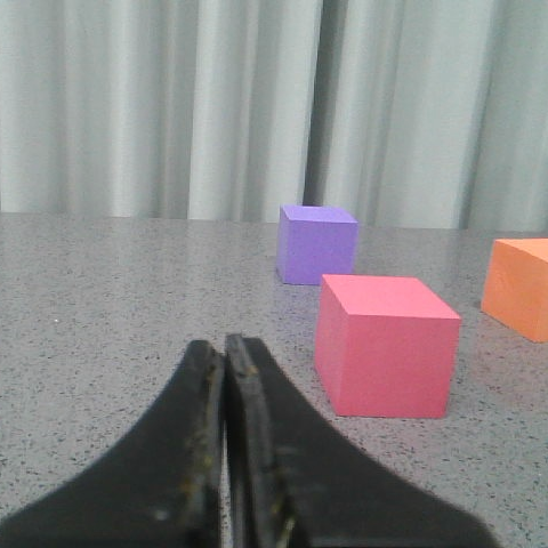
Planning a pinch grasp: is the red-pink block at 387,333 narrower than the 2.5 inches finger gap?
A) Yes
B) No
B
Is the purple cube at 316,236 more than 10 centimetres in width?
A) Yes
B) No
B
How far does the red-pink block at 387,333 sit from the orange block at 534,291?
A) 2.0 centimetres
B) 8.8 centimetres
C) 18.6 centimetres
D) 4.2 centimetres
C
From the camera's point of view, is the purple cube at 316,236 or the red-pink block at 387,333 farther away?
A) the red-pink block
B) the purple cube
B
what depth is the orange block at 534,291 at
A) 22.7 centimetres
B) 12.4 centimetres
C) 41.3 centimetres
C
